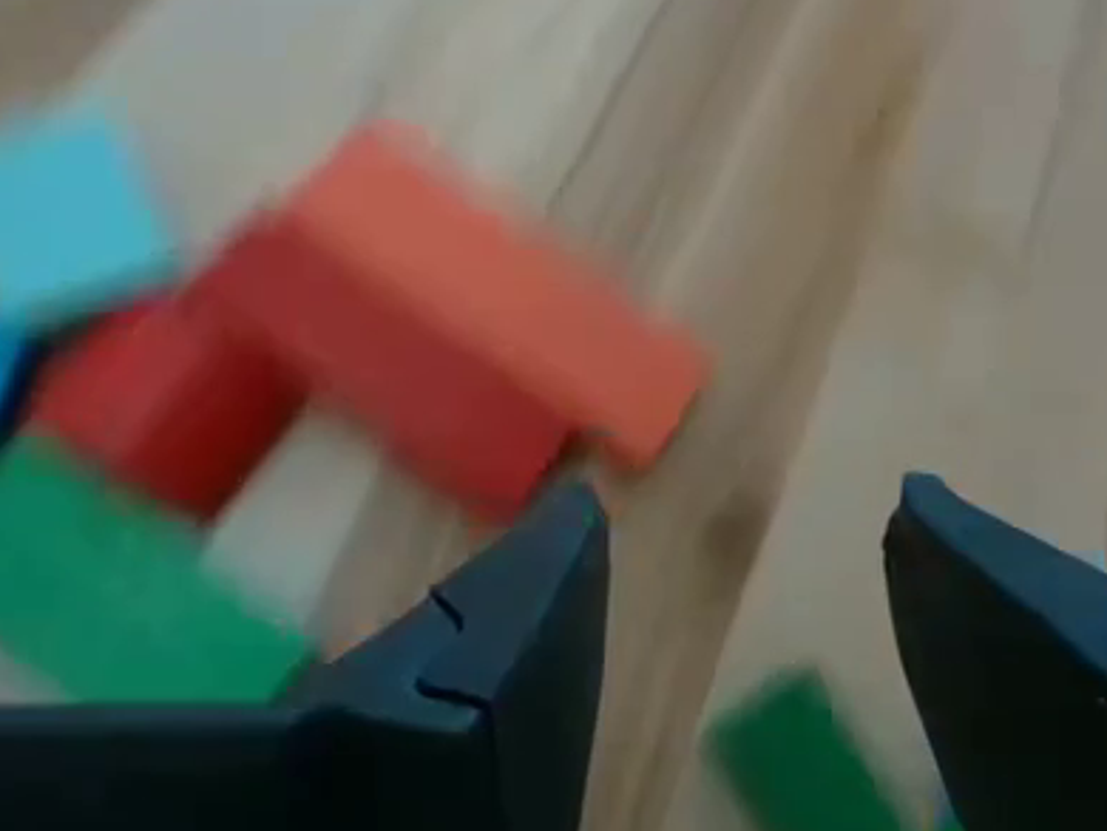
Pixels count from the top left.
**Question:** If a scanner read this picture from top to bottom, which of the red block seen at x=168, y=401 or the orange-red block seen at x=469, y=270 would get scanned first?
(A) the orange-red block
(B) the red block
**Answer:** A

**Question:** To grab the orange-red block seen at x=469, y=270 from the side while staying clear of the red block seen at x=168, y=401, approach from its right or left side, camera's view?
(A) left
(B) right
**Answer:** B

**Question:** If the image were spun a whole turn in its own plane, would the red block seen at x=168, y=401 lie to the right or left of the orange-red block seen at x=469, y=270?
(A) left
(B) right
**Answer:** A

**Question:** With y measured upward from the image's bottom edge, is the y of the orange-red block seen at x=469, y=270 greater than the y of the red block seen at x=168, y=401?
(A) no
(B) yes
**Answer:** B

